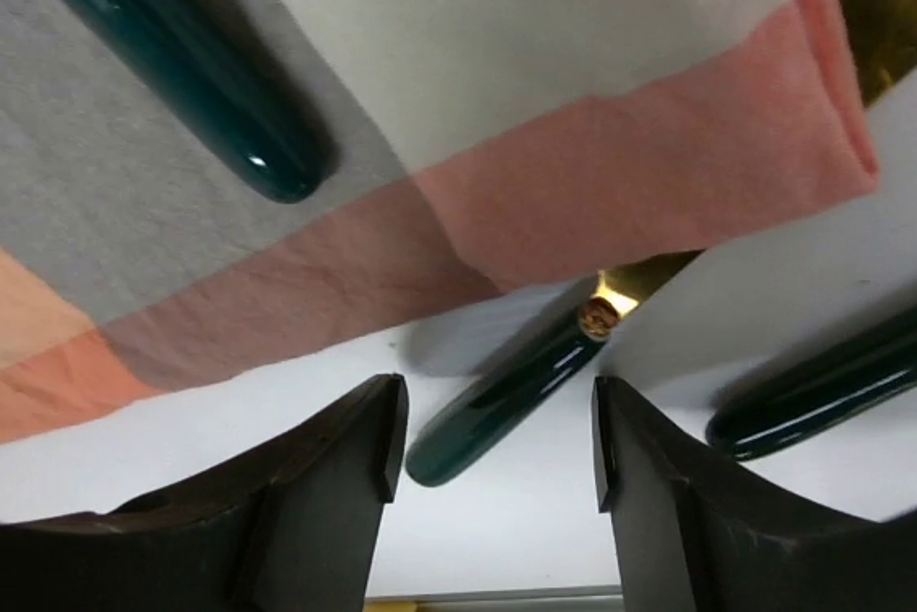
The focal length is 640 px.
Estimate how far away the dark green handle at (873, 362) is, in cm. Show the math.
Real span ≈ 1.2 cm
Opposite edges: (860, 335), (889, 395)
Span in pixels = √((889 − 860)² + (395 − 335)²) = 67 px
Distance = focal length × real span ÷ span in pixels = 640 × 1.2 ÷ 67 = 11.5 cm
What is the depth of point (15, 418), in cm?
19.4
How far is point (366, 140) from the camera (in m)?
0.10
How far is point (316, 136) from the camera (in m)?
0.11
